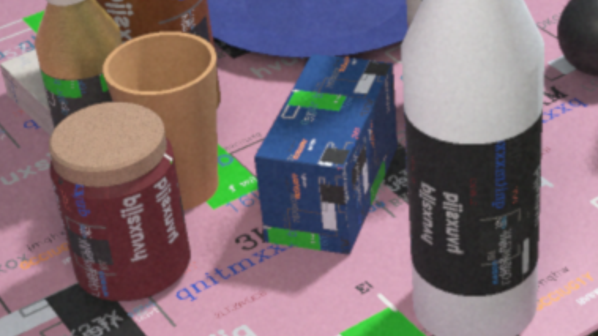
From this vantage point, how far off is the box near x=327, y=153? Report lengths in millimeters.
Approx. 858 millimetres
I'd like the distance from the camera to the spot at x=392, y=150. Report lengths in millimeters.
Approx. 961 millimetres
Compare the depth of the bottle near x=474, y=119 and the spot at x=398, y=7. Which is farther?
The spot at x=398, y=7
